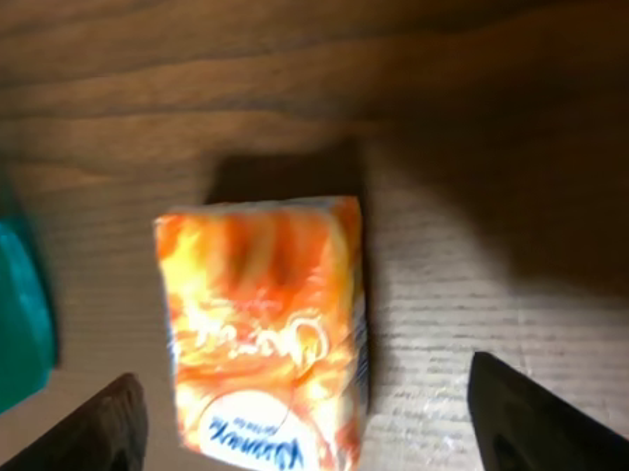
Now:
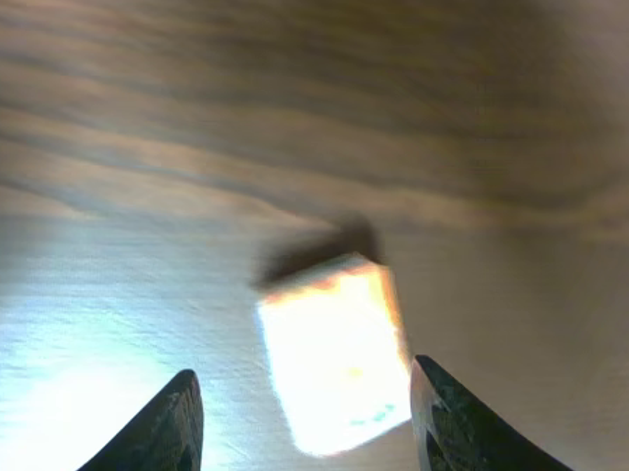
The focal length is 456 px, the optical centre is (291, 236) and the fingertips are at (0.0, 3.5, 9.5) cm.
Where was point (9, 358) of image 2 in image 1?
[80, 333]
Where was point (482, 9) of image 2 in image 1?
out of view
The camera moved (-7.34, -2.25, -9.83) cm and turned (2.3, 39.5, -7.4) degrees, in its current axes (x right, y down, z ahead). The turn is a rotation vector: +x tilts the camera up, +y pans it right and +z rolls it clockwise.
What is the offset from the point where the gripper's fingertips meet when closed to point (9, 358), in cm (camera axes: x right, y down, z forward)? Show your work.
Match in image 1: (80, 333)
Lens distortion: small
Without the rotation = (80, 333) rotated by (-2.3, -39.5, 7.4) degrees = (-708, 378)
Disparity in x = -708 − 9 = -717 px
Pixels from centre = -708 − 291 = -999 px
Depth = (focal length × move right − pixels from centre × move ahead) ÷ disparity = (456 × (-7.34) − (-999) × (-9.83)) ÷ (-717) = (-3347.04 − 9820.17) ÷ (-717) = -13167.21 ÷ (-717) = 18.4 cm
Right of the camera = (x − centre x) × depth ÷ focal length = (9 − 291) × 18.4 ÷ 456 = -11.4 cm
Down from the camera = (y − centre y) × depth ÷ focal length = (358 − 236) × 18.4 ÷ 456 = 4.9 cm
Offset = (right, down, depth) − fingertips = (-11.4, 4.9, 18.4) − (0.0, 3.5, 9.5) = (-11.4, 1.4, 8.9) cm
Between the fingers? no
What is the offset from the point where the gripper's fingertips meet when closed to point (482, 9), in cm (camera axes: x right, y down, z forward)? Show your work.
Match in image 1: out of view, so can't triangulate
Depth by eye ≈ 21.2 cm
Right of the camera ≈ 9.0 cm
Down from the camera ≈ -10.7 cm
Offset = (right, down, depth) − fingertips = (9.0, -10.7, 21.2) − (0.0, 3.5, 9.5) = (9.0, -14.2, 11.7) cm
Between the fingers? no
